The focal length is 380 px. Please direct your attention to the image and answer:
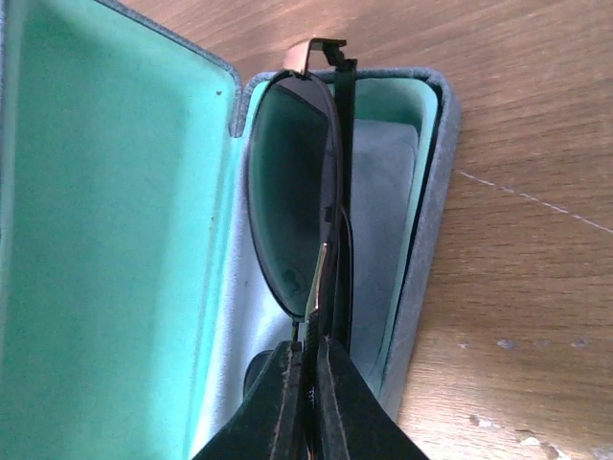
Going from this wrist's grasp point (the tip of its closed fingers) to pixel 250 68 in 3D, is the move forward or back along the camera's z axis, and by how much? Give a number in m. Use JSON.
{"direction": "forward", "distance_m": 0.045}

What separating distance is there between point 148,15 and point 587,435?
0.223 meters

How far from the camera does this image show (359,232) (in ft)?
0.373

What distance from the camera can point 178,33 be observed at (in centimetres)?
16.3

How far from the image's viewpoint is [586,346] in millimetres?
87

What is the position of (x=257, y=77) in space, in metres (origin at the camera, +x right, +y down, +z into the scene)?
(-0.018, -0.054, 0.132)

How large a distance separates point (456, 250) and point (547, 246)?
0.021 m

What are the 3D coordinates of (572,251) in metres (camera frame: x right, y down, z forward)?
(0.063, 0.005, 0.088)

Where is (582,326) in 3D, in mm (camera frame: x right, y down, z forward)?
(65, 22, 87)

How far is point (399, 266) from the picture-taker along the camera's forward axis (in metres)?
0.103

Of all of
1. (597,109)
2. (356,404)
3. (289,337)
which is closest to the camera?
(356,404)

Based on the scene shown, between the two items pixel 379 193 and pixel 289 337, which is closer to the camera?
pixel 379 193

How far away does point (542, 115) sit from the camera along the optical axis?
91 millimetres

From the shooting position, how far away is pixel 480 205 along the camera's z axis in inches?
3.90

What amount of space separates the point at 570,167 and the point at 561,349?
4.4 centimetres

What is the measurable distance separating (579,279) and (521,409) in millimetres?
36

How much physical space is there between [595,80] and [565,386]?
72mm

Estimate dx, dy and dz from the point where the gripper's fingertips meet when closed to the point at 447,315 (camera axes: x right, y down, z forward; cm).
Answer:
(3.8, -0.9, 0.8)

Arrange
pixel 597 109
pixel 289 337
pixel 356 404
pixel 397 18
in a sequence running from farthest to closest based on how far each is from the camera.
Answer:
pixel 289 337 > pixel 397 18 > pixel 597 109 > pixel 356 404

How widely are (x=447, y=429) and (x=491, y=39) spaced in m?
0.106

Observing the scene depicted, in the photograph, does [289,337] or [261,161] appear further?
[289,337]

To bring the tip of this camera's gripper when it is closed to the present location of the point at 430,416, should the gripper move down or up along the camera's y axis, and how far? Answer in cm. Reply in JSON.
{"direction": "down", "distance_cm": 2.0}

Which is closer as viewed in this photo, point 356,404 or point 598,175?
point 356,404

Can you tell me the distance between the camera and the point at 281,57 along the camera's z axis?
0.133 m

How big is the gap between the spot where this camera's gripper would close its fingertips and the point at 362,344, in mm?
23

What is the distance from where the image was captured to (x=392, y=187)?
10.8cm

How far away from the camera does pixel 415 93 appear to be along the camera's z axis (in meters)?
0.096
